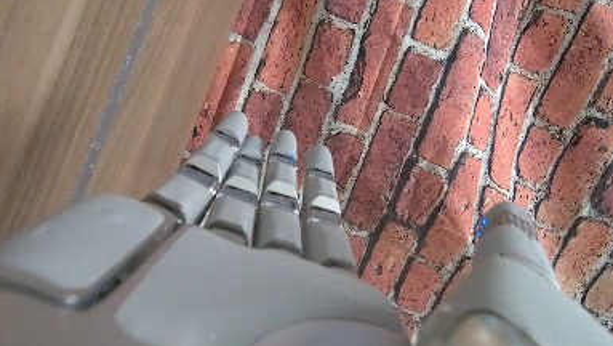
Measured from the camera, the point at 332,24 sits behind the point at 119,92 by twenty-six centimetres.
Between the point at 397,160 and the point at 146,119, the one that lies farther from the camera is the point at 397,160.
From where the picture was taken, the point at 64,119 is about twenty-three centimetres away.
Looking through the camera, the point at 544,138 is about sixty centimetres away.
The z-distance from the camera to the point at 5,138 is nineteen centimetres.
